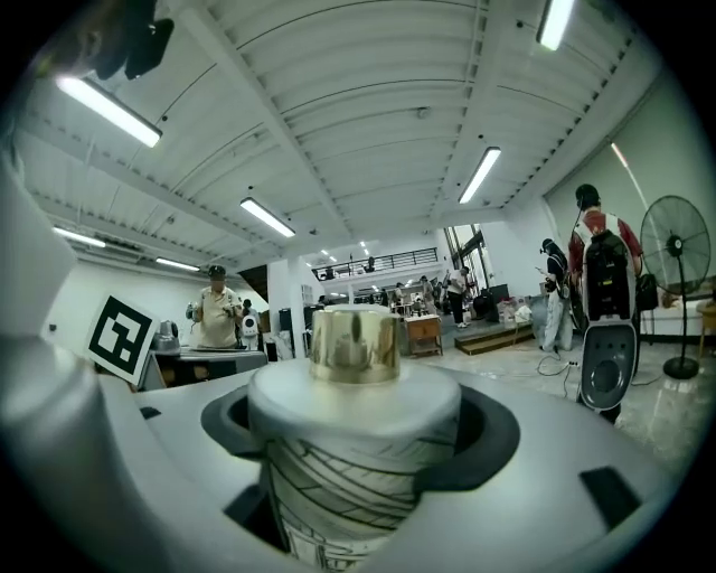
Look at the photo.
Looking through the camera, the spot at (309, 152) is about 160.2 centimeters away.
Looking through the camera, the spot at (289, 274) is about 396.9 centimeters away.
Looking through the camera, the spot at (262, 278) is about 500.5 centimeters away.
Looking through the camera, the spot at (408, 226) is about 362.1 centimeters away.
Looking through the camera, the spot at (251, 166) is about 157.4 centimeters away.
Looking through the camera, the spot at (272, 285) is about 425.0 centimeters away.
